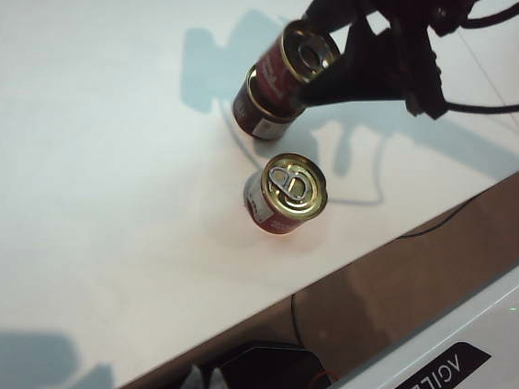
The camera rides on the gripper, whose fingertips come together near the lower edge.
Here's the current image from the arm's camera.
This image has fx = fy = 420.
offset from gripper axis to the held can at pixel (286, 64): Right by 3.4cm / up by 3.5cm
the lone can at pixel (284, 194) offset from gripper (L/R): Right by 3.5cm
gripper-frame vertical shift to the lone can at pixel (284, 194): Down by 4.9cm
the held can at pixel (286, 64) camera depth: 28.2cm
